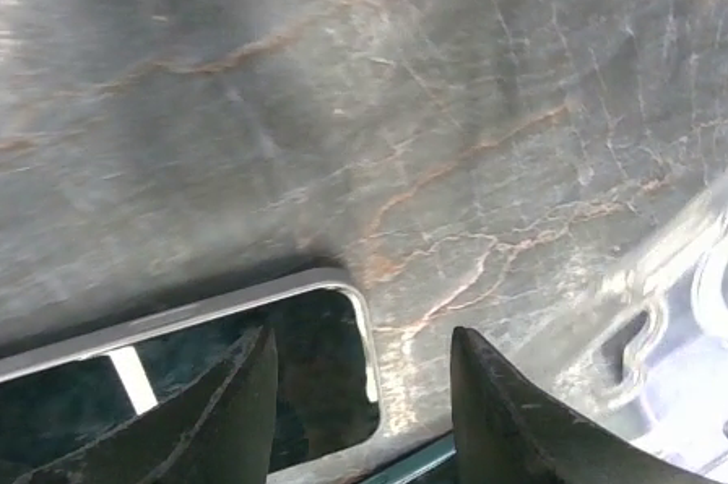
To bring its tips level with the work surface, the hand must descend 1.8 in.
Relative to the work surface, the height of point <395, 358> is 0.0 in.
